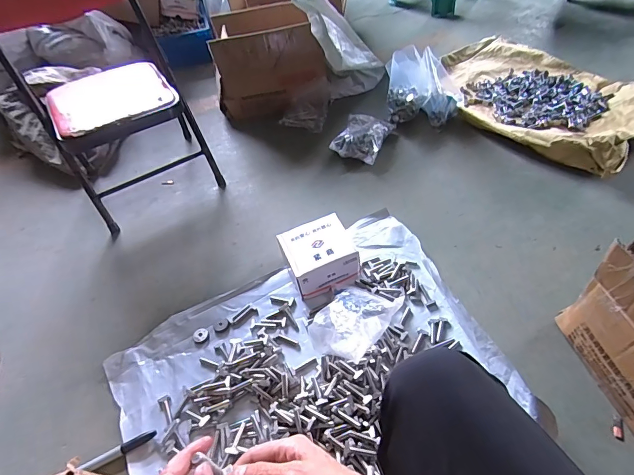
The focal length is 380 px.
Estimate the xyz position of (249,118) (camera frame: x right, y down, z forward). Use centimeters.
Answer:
(-23.0, -41.2, 134.3)

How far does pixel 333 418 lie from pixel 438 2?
179.4cm

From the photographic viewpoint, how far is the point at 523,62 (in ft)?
4.410

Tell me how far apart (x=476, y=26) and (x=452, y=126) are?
30.83 inches

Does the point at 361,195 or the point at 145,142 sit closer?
the point at 361,195

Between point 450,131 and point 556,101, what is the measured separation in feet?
1.176

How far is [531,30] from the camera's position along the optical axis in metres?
1.517

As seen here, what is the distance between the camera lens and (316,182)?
1.103 metres

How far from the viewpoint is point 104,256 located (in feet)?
3.325

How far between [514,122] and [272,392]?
1.048 metres

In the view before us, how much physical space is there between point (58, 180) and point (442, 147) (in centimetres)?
120.0

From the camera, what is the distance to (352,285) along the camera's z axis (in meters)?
0.829

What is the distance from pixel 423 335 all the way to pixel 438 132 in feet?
2.339

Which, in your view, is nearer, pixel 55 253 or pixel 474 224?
pixel 474 224

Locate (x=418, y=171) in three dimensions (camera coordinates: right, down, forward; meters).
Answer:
(0.295, -0.190, 1.083)

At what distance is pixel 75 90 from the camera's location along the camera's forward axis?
102.7 centimetres

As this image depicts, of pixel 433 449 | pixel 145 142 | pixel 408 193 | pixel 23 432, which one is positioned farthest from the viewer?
pixel 145 142

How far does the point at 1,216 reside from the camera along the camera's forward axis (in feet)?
3.868

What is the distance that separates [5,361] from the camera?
2.805 feet

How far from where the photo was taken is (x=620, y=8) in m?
1.539

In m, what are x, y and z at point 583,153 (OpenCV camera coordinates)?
(0.700, -0.221, 0.951)

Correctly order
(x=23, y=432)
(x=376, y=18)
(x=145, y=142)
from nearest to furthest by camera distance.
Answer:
(x=23, y=432), (x=145, y=142), (x=376, y=18)
